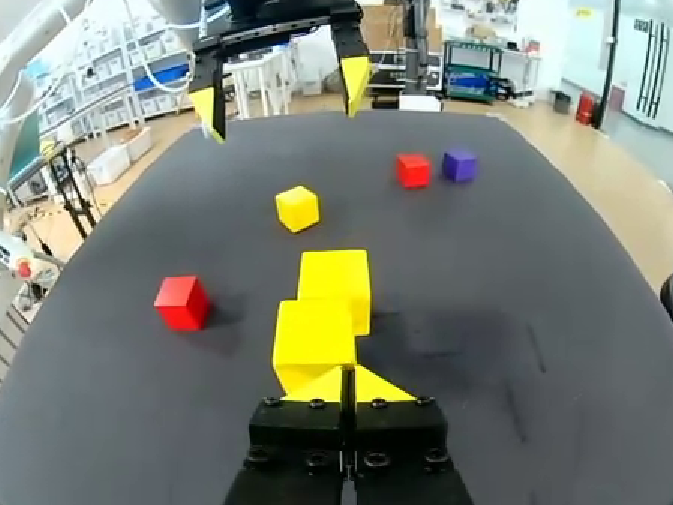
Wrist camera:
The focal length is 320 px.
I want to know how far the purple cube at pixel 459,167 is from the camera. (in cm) 35.1
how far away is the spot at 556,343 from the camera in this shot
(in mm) 188
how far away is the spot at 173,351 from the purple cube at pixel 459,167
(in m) 0.354
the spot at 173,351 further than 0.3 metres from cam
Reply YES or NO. NO.
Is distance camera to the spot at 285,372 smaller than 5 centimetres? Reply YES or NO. NO.
